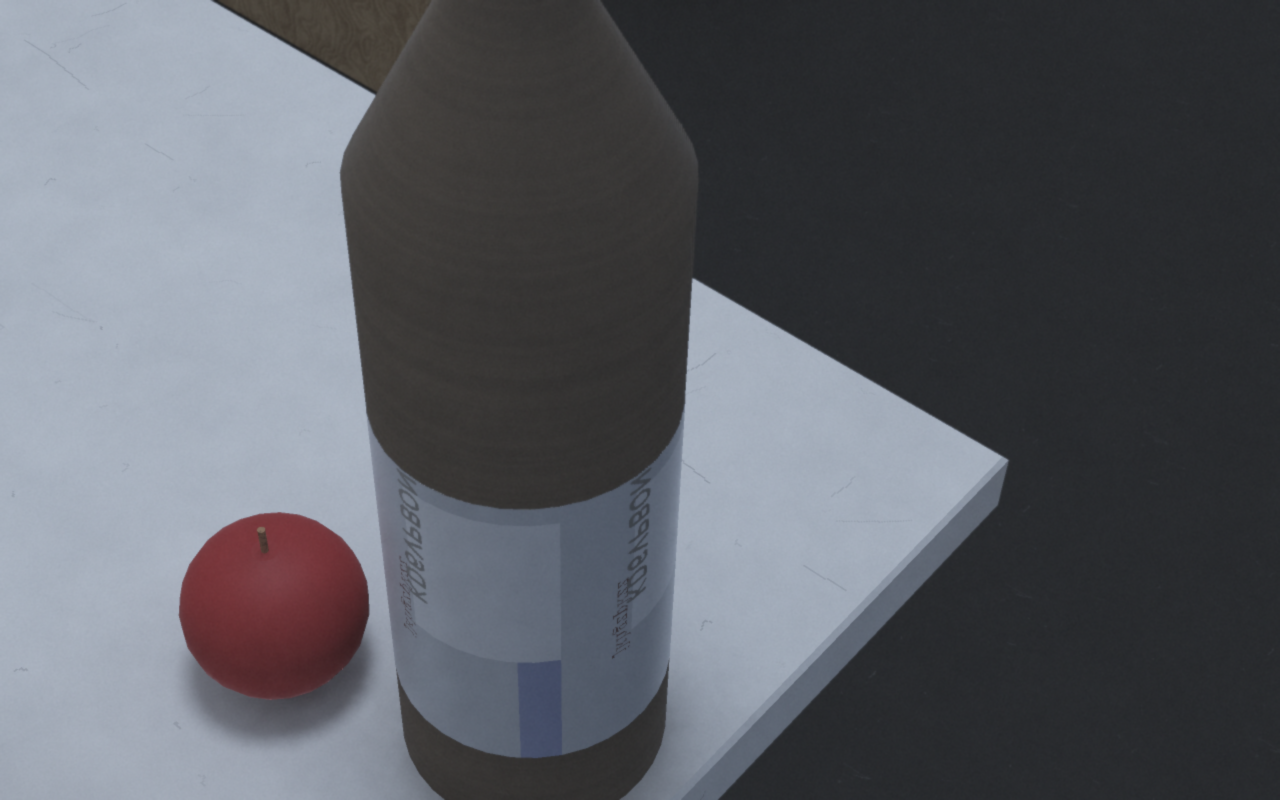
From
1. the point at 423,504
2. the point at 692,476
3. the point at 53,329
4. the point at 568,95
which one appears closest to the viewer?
the point at 568,95

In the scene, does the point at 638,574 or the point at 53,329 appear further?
the point at 53,329

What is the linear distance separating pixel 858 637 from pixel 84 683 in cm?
26.9

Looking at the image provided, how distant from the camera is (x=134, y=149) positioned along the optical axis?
83.2cm

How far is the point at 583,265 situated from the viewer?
43.4 centimetres

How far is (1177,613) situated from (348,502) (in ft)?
3.42

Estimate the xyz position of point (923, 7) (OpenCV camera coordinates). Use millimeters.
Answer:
(326, -452, 2167)

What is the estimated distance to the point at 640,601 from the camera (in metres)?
0.54

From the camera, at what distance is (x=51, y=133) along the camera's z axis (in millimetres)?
838

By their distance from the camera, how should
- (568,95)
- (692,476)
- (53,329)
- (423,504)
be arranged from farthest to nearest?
1. (53,329)
2. (692,476)
3. (423,504)
4. (568,95)

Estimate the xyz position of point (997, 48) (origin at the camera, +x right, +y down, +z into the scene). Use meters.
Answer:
(0.402, -0.395, 2.115)

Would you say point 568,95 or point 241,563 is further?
point 241,563

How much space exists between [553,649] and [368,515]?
175mm

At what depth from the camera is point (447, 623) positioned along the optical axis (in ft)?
1.75

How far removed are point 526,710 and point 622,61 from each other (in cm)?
20.9

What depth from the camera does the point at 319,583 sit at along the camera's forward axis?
1.970ft

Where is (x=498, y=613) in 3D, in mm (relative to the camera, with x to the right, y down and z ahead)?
(-39, 59, 520)

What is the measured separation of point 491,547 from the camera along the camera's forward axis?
0.50 metres

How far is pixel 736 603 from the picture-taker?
0.66m

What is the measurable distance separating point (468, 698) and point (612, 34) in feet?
0.70

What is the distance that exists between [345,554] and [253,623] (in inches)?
1.56

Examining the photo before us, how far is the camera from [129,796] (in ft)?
1.98

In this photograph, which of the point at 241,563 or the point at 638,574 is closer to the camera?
the point at 638,574
